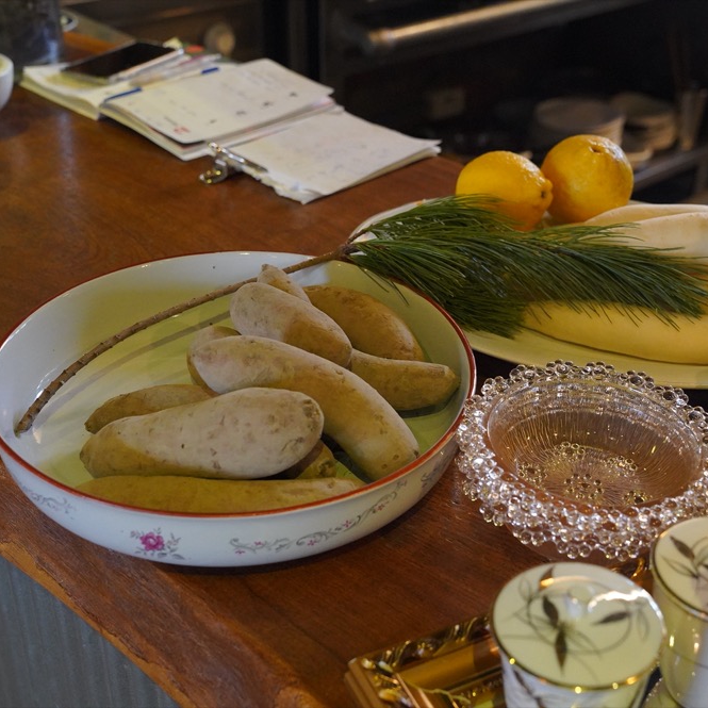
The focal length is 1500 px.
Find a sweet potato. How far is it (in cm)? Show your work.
Location: (214, 492)
Opposite edges: (82, 492), (361, 486)
Size in the image = sqrt((361 - 82)^2 + (492 - 486)^2) = 279 px
Physical size: about 15.9 cm
Distance = focal length * physical size / size in the image = 1500 * 15.9 / 279 = 85.5 cm
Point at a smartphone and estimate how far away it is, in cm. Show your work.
Location: (121, 62)
Opposite edges: (65, 71), (181, 50)
Size in the image = sqrt((181 - 65)^2 + (71 - 50)^2) = 118 px
Physical size: about 12.5 cm
Distance = focal length * physical size / size in the image = 1500 * 12.5 / 118 = 158.9 cm
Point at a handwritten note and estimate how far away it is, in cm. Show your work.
Location: (220, 101)
Opposite edges: (105, 110), (329, 88)
Size in the image = sqrt((329 - 105)^2 + (110 - 88)^2) = 225 px
Physical size: about 22.9 cm
Distance = focal length * physical size / size in the image = 1500 * 22.9 / 225 = 152.7 cm
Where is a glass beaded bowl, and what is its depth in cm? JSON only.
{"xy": [589, 459], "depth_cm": 91.8}
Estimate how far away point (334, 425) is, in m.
0.890
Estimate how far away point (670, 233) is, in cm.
103.6
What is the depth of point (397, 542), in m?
0.896
